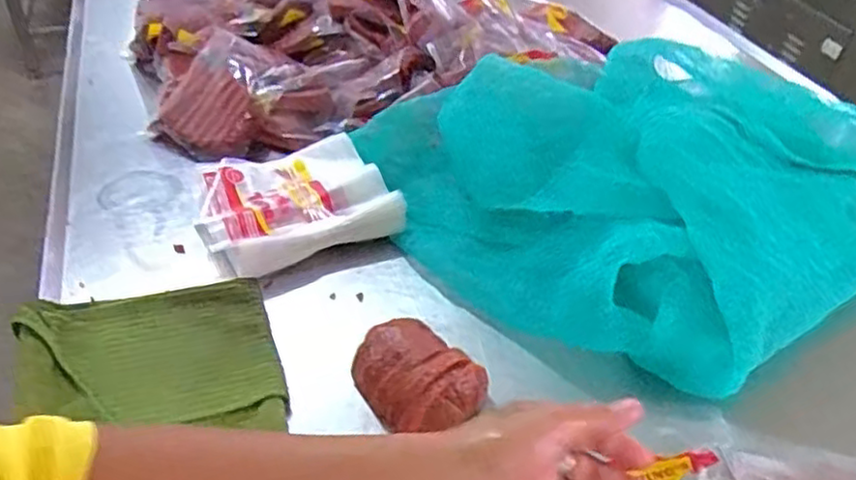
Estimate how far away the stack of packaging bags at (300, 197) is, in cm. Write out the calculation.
Endpoints: (197, 232), (380, 174)
Real span ≈ 20.6 cm
Apparent span = √((380 - 197)² + (232 - 174)²) = 192 px
Focal length ≈ 710 px
Depth = focal length · real span / apparent span = 710 · 20.6 / 192 = 76.2 cm
